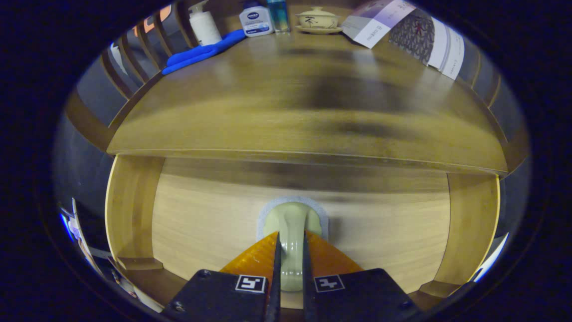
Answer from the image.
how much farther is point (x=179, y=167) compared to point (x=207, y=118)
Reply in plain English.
Point (x=179, y=167) sits deeper in the scene than point (x=207, y=118), by 4.6 inches.
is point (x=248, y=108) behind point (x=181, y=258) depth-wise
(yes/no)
No
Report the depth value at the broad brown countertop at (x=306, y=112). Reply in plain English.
The camera sees the broad brown countertop at (x=306, y=112) at a depth of 3.7 inches.
